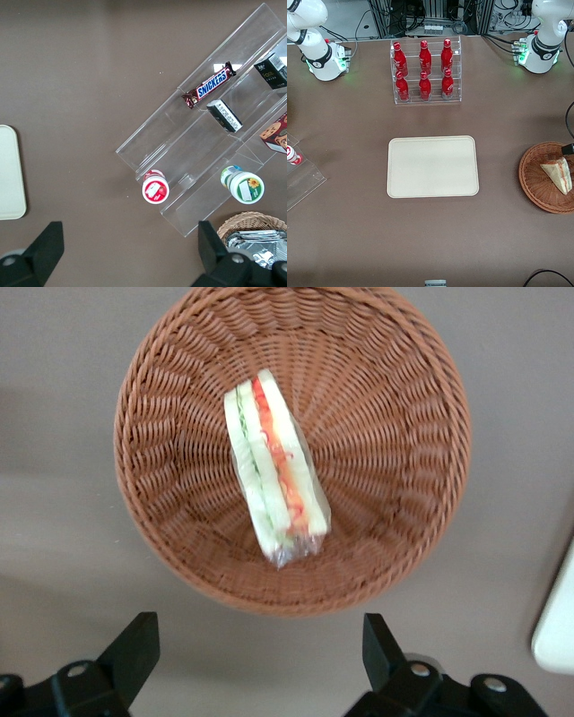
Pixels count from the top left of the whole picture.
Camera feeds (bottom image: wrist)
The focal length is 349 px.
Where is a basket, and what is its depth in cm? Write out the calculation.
Position in the image: (393, 404)
Endpoints: (115, 451), (469, 451)
Span in the image = 469 - 115 = 354 px
Physical span ≈ 29.2 cm
Depth = focal length * physical span / span in the image = 349 * 29.2 / 354 = 28.8 cm
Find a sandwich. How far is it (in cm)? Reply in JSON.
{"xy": [273, 466], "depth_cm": 24.7}
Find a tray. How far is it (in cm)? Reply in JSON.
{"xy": [558, 633], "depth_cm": 39.7}
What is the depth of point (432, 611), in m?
0.393
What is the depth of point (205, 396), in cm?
31.3
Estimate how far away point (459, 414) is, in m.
0.275
